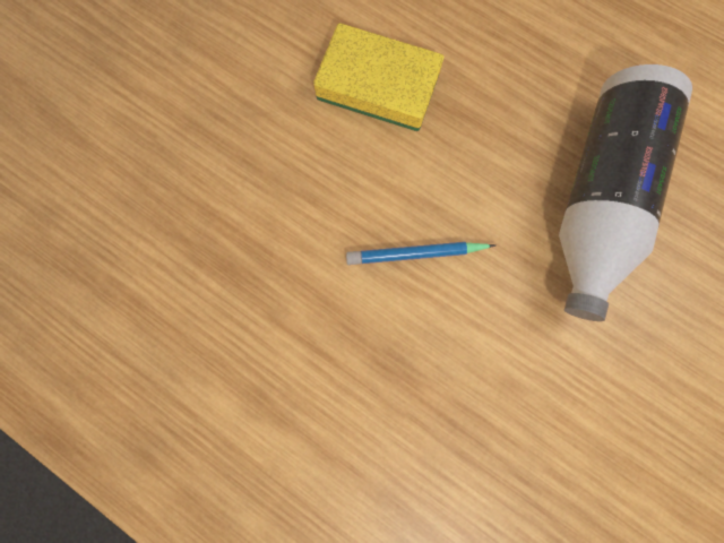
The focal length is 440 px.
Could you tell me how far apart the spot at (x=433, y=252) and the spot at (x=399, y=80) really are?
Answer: 15.9 cm
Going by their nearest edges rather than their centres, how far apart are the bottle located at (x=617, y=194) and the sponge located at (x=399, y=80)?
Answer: 14.1 cm
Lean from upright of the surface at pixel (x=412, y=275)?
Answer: 90°
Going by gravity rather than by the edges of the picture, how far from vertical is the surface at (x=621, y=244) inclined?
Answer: 63°
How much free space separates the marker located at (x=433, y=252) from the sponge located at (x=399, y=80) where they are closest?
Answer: 11.2 cm
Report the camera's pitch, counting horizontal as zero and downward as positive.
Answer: 79°
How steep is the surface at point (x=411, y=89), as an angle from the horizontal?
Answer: 0°
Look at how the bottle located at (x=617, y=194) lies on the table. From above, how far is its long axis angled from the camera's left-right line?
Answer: 70°
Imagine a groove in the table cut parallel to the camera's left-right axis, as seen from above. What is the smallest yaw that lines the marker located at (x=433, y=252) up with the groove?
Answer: 5°
